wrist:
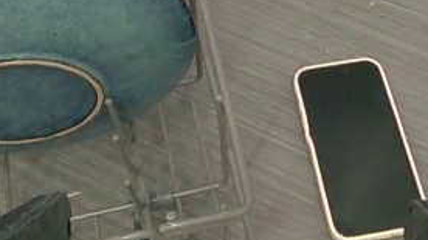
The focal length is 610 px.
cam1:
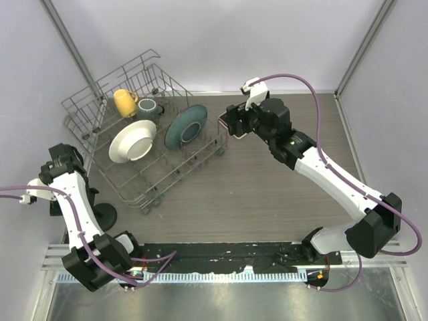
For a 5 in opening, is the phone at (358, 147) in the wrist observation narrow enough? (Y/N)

Y

